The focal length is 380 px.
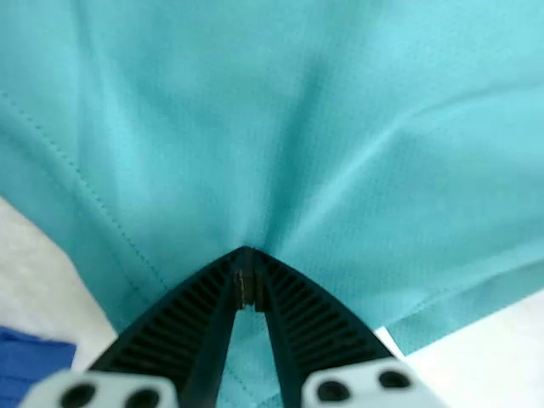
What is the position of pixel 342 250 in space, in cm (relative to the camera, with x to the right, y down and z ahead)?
(2.4, 1.5, 12.8)

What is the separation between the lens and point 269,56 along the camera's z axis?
108 mm

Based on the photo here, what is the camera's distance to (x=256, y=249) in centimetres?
12.4

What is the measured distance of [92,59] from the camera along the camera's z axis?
0.345 feet

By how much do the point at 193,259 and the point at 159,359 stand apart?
4.6 cm

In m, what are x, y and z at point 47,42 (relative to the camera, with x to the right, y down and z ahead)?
(-0.059, -0.042, 0.101)

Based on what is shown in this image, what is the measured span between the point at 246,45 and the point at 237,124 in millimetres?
22

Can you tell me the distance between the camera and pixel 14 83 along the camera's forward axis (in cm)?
10.3

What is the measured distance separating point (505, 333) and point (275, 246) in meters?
0.087

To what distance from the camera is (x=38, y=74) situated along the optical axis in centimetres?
10.3

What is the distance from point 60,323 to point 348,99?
0.382 feet

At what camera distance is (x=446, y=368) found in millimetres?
138

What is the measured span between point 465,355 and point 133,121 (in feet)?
0.447

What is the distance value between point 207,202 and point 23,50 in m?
0.063

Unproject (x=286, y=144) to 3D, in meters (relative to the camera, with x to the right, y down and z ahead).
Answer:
(0.005, -0.018, 0.117)

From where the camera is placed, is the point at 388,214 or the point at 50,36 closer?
the point at 50,36

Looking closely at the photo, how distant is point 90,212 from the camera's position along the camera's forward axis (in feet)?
0.378

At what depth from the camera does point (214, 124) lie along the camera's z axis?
11.4 cm

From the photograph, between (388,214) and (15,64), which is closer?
(15,64)

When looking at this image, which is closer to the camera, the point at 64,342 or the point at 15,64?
the point at 15,64

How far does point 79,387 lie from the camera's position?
72 mm
